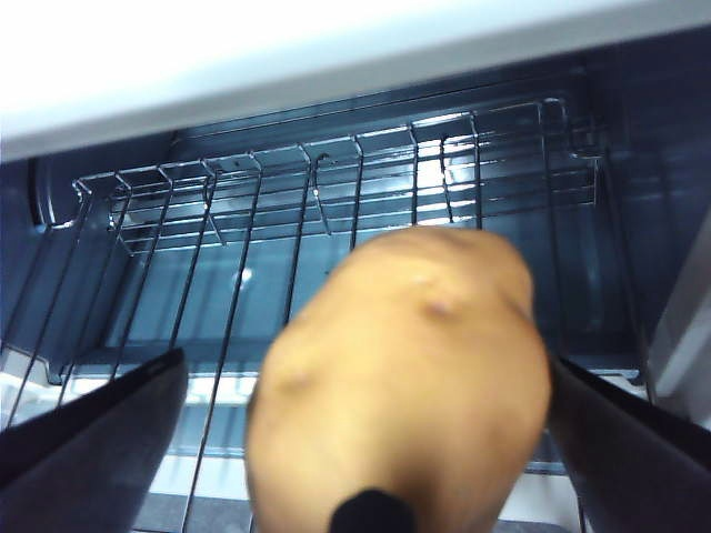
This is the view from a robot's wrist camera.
Should you shift left or right to be lined up with the rack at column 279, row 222?
Left.

fingers to the potato how far
Use cm.
~5.1 centimetres.

The rack — how far ahead of the fingertips along the approach axis in cm?
~16.6 centimetres.

